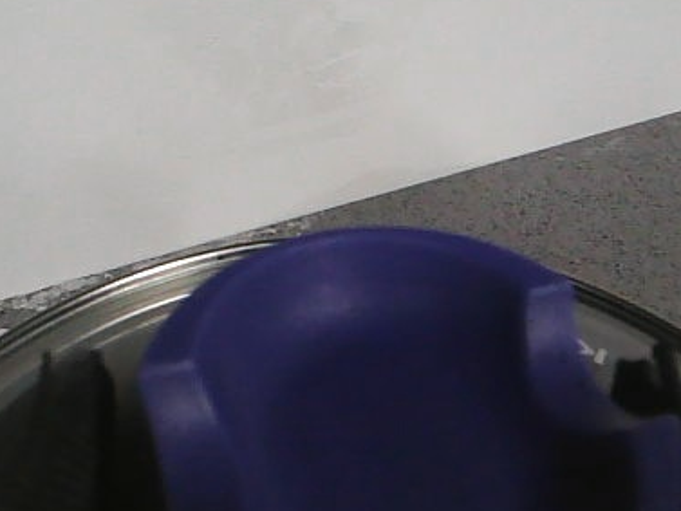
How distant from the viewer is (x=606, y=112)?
464 mm

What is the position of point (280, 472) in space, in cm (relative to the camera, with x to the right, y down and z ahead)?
(-0.7, 2.4, 10.5)

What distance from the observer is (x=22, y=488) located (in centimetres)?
8.3

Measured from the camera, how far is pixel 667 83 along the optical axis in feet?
1.538

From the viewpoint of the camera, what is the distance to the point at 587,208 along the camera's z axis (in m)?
0.428

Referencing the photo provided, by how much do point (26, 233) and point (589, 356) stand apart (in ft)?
0.883

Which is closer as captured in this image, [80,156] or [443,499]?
[443,499]

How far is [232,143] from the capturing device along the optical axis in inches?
14.90

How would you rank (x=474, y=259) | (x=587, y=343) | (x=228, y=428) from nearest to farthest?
1. (x=228, y=428)
2. (x=474, y=259)
3. (x=587, y=343)

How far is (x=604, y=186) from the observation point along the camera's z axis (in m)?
0.439

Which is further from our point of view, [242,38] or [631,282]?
[631,282]

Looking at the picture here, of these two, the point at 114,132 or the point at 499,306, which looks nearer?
the point at 499,306

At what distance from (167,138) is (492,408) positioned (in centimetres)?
27.6

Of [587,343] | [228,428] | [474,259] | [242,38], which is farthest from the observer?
[242,38]

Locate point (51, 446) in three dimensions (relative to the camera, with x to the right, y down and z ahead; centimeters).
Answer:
(-2.8, 1.8, 9.0)

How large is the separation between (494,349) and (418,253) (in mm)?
17

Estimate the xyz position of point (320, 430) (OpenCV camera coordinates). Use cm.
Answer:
(-0.2, 2.1, 11.0)

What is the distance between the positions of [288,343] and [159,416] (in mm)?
24

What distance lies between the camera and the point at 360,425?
0.112 metres

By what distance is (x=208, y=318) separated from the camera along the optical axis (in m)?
0.109

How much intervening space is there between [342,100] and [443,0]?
0.203 feet

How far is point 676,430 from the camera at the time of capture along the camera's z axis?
0.310 ft

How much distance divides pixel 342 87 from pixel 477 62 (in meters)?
0.069
